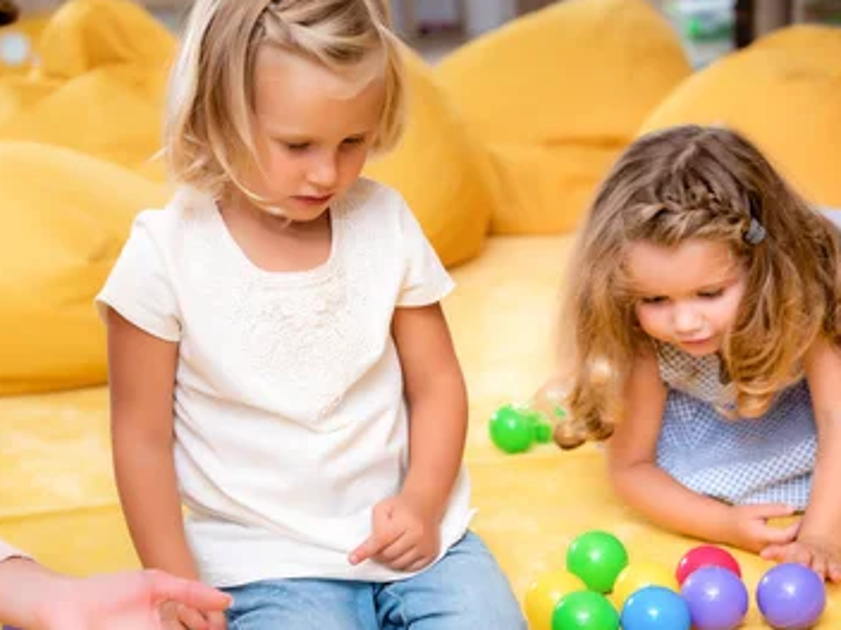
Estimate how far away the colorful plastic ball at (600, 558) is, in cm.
159.4
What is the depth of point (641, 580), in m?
1.56
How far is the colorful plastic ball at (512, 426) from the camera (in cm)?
199.4
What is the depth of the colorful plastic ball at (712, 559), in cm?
157.8
